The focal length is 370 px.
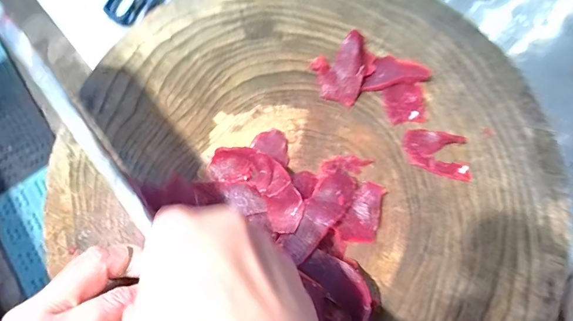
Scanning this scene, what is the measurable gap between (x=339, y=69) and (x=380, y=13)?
0.248ft

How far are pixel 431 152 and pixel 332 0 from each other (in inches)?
6.49

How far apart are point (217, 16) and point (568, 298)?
0.42 metres

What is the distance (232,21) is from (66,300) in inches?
9.83

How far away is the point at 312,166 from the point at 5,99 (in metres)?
1.44

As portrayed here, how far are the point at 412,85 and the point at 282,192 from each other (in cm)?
14.6

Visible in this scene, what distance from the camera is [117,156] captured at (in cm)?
29.6

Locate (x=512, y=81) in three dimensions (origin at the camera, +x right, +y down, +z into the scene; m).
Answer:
(0.197, -0.069, 0.318)

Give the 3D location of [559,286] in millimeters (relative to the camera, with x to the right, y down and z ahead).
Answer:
(203, 94, 273)

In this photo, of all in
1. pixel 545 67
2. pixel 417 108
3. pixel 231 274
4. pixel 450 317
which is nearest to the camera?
pixel 231 274

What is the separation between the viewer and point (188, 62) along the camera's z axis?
1.049 ft

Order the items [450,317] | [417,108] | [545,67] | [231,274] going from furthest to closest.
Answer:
[545,67]
[417,108]
[450,317]
[231,274]

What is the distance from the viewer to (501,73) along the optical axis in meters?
0.32

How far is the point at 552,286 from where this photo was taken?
27.3 cm

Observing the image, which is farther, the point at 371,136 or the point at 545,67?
the point at 545,67

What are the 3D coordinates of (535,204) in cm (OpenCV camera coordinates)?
(19.6, 3.5, 28.9)

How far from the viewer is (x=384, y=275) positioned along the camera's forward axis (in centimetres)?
27.6

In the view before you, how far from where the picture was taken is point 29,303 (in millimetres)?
199

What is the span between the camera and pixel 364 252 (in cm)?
28.1

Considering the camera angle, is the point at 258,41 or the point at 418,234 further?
the point at 258,41

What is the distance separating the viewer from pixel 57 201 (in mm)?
284

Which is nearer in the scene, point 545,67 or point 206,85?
point 206,85

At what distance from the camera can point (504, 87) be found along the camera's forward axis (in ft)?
1.03
